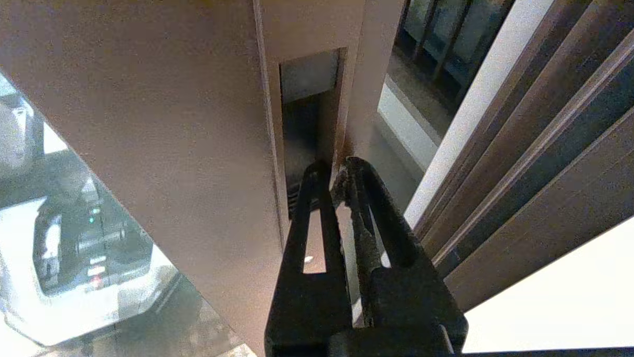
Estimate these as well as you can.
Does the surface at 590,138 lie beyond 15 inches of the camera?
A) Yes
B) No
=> B)
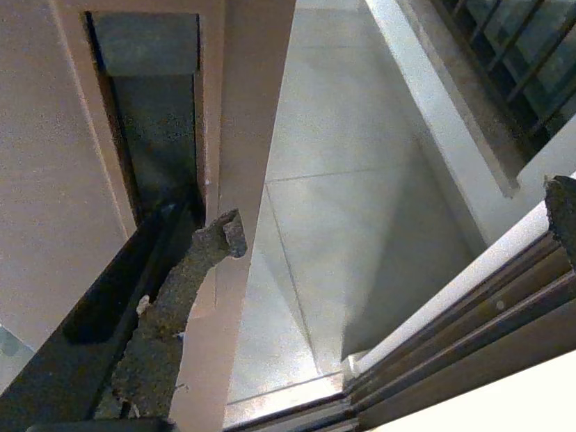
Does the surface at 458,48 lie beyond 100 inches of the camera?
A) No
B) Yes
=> A)
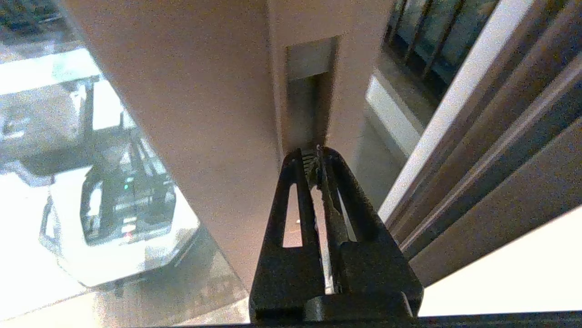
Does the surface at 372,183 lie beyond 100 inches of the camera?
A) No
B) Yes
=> A)
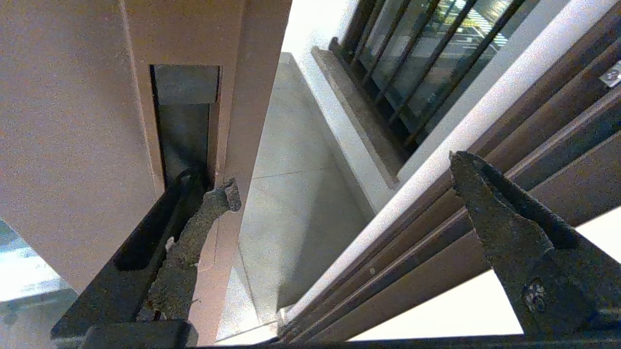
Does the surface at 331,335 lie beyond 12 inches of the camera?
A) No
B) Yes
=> B)
